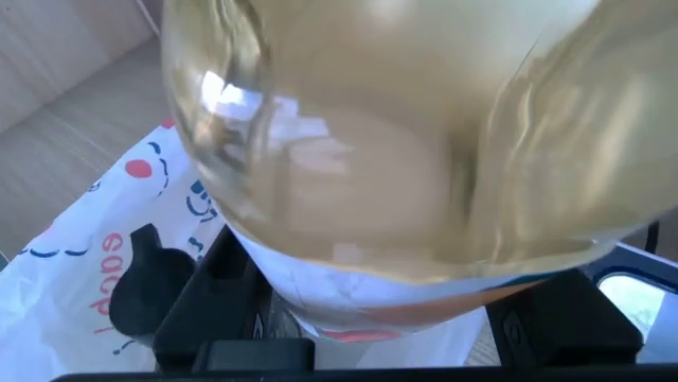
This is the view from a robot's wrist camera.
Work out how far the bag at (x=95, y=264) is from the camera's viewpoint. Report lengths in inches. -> 7.1 in
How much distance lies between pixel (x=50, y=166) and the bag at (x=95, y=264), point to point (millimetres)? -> 318 mm
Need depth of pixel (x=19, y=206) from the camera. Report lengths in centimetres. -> 36.7 cm
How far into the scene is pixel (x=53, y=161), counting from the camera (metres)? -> 0.410 m
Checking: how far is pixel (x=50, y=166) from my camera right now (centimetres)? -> 40.5 cm
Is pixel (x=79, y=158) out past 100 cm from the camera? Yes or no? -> No
